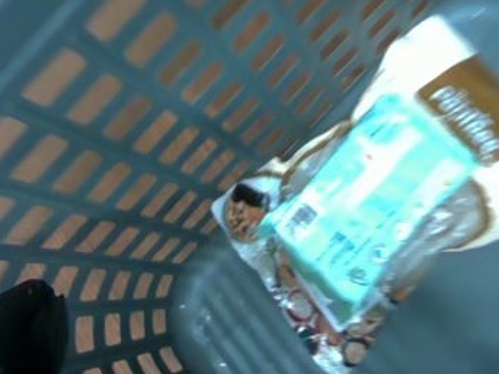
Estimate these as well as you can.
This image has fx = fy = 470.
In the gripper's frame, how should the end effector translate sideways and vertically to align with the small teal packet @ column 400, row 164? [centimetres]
Right by 7.0 cm; down by 6.3 cm
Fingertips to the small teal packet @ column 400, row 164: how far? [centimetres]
Approx. 19.9 cm
